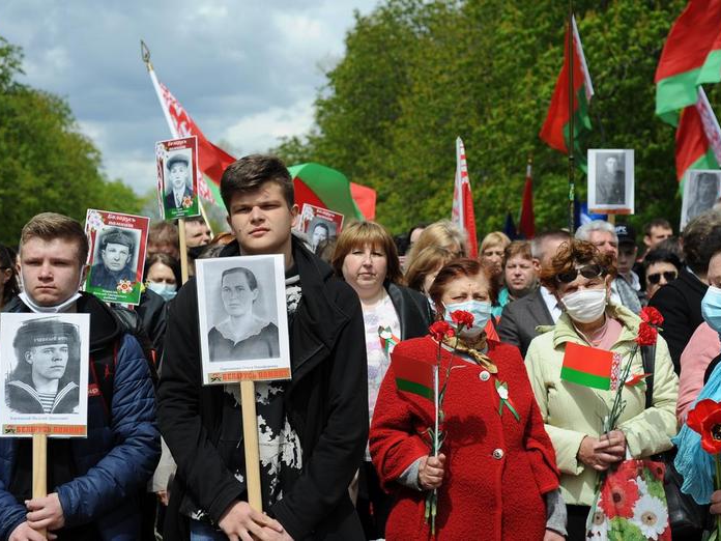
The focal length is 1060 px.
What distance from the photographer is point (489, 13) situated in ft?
102

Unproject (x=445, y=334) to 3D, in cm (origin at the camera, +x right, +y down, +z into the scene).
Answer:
(37, 27, 452)

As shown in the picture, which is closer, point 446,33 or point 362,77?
point 446,33

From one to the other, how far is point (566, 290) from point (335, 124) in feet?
128

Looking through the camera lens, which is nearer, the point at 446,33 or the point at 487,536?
the point at 487,536

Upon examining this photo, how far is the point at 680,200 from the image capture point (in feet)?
67.5

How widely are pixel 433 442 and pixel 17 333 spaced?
5.80ft

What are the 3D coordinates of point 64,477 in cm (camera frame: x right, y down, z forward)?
(-117, 82, 419)

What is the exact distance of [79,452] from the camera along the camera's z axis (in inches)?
167

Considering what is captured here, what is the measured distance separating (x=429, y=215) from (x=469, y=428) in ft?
90.0

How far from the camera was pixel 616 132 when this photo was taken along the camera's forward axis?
21.7 meters

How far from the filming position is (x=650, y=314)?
461 centimetres

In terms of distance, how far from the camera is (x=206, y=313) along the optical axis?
3.81 metres

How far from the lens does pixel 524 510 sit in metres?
4.57

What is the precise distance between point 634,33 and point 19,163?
27.7m

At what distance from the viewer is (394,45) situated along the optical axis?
43.5m

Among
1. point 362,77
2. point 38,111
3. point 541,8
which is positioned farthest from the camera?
point 38,111

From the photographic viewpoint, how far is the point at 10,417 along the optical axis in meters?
4.05

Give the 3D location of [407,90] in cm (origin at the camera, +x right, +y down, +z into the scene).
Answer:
(190, -725, 4253)

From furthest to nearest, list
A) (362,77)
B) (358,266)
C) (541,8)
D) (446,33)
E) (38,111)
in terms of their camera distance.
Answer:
(38,111), (362,77), (446,33), (541,8), (358,266)

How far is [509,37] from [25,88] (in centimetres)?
2792

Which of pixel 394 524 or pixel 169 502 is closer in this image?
pixel 169 502

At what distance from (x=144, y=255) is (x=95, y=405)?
2.97 meters
